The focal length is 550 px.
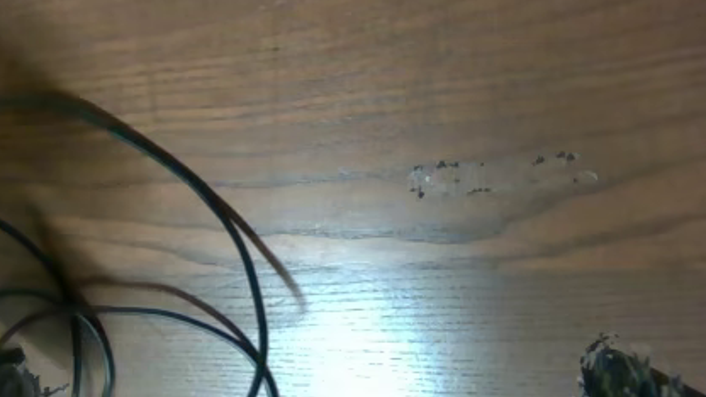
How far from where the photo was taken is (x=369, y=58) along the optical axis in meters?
0.257

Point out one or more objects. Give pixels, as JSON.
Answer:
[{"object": "cables", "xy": [77, 214]}]

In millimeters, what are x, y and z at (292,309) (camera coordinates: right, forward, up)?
(-33, 295, -60)

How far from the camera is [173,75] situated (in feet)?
0.899

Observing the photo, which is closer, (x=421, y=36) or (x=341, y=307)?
(x=421, y=36)

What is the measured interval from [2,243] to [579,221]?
0.325 metres

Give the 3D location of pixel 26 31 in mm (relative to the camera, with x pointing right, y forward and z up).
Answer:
(-177, 282, 91)

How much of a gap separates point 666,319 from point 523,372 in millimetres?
68

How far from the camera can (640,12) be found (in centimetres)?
23.6

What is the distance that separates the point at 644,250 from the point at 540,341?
0.206 ft

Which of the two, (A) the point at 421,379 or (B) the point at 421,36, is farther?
(A) the point at 421,379

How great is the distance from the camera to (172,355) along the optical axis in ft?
1.040

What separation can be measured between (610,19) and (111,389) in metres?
0.336

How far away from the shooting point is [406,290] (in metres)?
0.282

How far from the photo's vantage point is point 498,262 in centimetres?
27.0

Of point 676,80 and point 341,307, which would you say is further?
point 341,307

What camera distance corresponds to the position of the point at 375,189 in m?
0.271

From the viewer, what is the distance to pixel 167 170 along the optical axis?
28.8 centimetres
